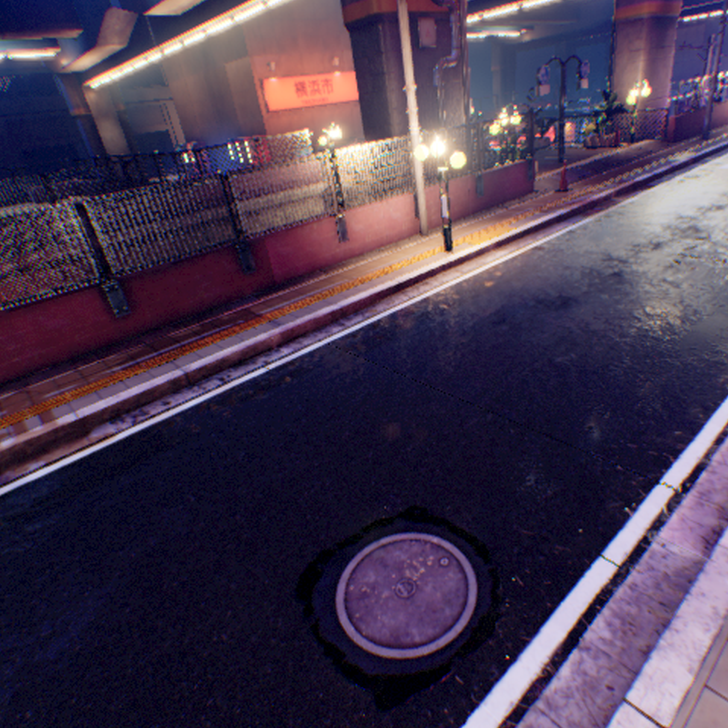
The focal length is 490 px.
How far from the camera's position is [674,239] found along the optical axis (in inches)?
377

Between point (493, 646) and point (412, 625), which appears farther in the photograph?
point (412, 625)

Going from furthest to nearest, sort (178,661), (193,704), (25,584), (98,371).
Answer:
(98,371)
(25,584)
(178,661)
(193,704)

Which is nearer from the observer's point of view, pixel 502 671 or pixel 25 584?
pixel 502 671

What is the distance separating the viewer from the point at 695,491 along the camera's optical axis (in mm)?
3845

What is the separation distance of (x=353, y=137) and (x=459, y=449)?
101 feet

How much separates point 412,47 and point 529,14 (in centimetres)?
4161

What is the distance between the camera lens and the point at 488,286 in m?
8.82

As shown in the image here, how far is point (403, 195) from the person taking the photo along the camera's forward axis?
11542 mm

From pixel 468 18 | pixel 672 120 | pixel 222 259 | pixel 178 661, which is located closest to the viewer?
pixel 178 661

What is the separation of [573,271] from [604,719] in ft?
25.4

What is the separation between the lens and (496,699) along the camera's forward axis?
280cm

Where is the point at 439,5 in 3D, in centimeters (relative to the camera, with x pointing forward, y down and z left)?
(1199, -886, -192)

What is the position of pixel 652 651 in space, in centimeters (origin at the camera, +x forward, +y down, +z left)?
(266, 166, -167)

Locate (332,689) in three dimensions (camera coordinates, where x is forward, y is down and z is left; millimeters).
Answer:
(3052, 2039, 189)

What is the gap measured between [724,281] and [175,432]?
27.7 ft

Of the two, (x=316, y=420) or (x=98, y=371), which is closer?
(x=316, y=420)

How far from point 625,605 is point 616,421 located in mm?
2167

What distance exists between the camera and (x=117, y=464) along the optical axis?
18.7 ft

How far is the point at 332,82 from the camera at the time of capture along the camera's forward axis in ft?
96.8

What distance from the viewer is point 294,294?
945 cm

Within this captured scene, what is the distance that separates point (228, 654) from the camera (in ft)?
11.1

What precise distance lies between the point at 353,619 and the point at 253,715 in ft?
2.67
